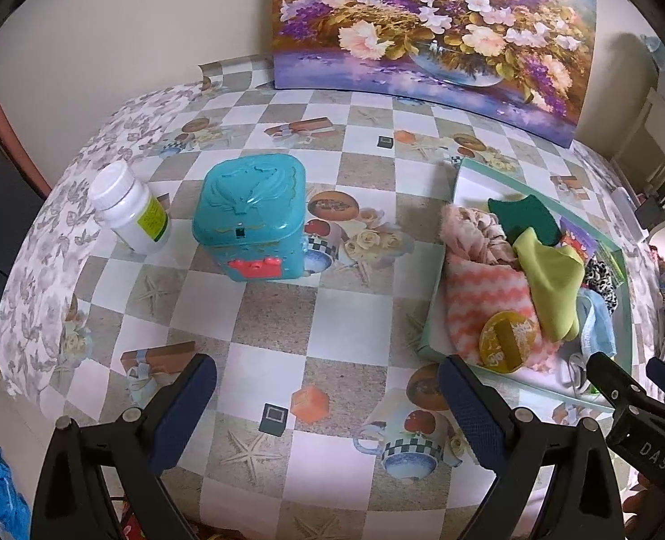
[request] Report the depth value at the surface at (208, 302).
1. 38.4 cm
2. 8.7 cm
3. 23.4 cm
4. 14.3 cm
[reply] 3
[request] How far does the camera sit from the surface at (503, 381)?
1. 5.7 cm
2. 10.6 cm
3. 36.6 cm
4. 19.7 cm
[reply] 4
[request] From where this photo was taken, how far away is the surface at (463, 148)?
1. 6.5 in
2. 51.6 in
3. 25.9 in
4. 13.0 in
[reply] 4
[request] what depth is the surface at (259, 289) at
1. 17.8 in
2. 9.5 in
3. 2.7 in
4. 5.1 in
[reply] 2
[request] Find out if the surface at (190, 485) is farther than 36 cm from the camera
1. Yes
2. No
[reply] 2
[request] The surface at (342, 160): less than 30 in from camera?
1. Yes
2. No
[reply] 1
